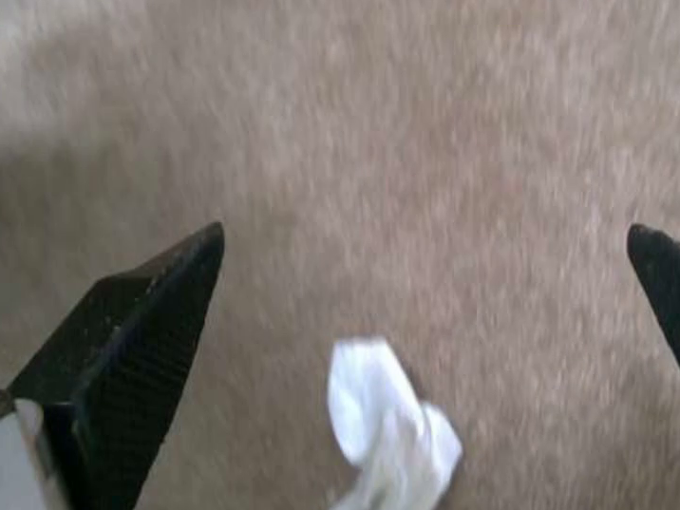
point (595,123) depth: 0.232 metres
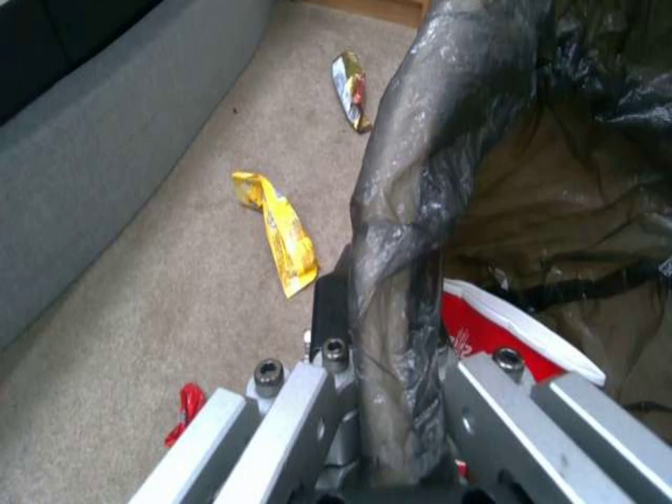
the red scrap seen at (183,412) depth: 0.425 metres
